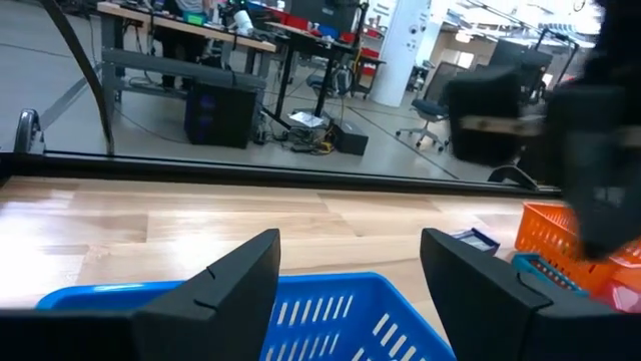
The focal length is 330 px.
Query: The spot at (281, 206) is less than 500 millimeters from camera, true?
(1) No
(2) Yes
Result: (2)
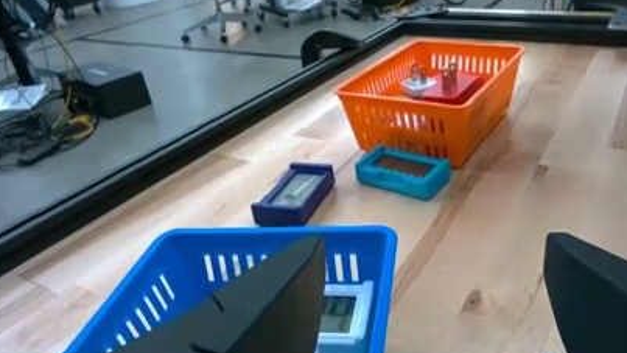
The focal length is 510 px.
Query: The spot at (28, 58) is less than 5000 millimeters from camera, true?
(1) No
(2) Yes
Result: (2)
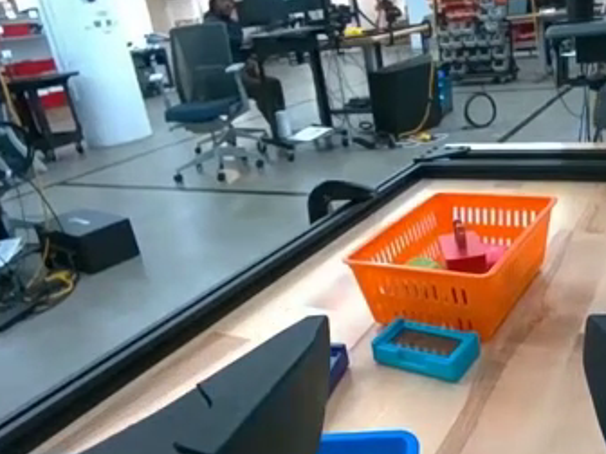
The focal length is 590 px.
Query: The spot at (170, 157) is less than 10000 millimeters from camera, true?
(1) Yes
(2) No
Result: (1)
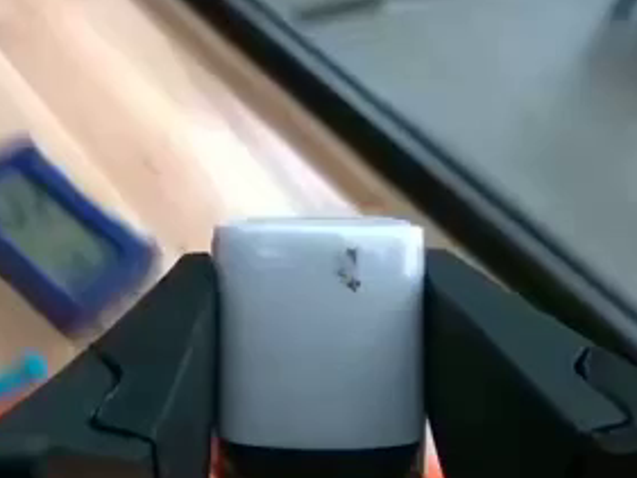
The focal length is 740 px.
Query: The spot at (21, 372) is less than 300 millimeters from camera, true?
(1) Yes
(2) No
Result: (1)
